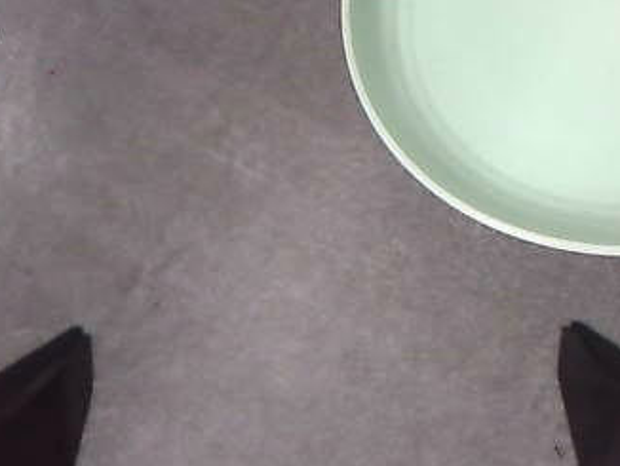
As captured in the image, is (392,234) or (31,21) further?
(31,21)

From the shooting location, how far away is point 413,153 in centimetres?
31.1

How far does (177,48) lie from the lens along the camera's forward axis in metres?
0.374

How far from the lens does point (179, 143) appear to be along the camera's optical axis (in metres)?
0.363

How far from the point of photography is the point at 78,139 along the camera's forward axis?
0.382m

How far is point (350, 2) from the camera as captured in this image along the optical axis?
1.062ft

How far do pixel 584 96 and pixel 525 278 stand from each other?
7.0 centimetres

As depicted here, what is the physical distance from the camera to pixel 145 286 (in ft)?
1.163

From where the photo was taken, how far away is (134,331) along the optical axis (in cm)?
35.2

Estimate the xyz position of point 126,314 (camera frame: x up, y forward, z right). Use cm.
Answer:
(-3.3, 35.5, -7.4)

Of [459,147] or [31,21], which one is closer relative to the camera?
[459,147]

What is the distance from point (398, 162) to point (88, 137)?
0.143 meters

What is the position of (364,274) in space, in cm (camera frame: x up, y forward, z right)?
(-1.6, 32.4, 2.0)

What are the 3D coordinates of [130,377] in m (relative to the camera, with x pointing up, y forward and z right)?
(-0.057, 0.348, -0.071)

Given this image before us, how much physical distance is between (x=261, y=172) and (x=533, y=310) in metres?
0.120

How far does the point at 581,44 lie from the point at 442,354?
4.90 inches

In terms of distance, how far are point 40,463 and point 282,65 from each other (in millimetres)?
266

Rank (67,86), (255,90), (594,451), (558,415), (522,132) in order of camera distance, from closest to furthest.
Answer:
1. (594,451)
2. (558,415)
3. (522,132)
4. (255,90)
5. (67,86)

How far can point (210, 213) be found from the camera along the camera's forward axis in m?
0.351

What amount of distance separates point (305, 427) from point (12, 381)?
22.2cm

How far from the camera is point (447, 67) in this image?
328 millimetres

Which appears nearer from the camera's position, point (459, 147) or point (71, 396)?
point (71, 396)

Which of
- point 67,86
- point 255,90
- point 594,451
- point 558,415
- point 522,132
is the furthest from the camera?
point 67,86
